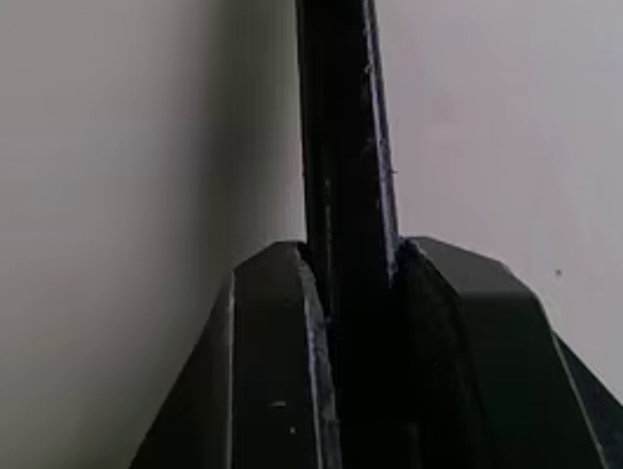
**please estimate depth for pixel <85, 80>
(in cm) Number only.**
11

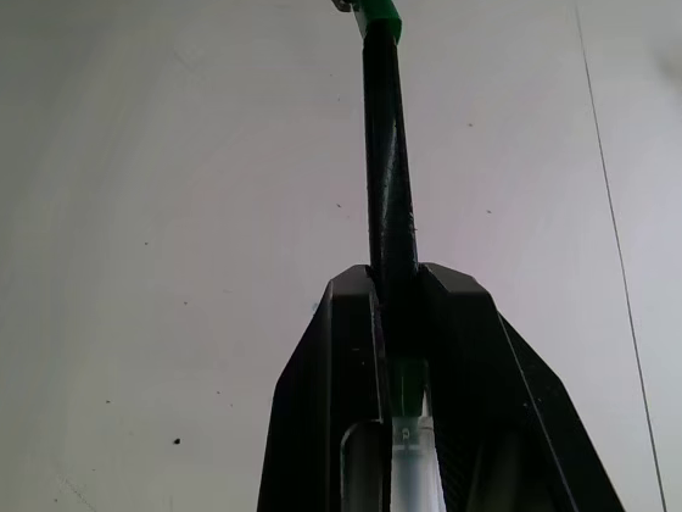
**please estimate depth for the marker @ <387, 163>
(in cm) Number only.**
10

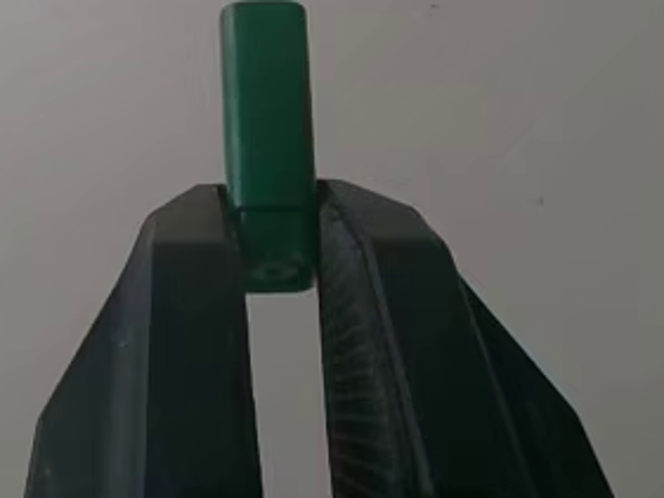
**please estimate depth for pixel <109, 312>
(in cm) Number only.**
7

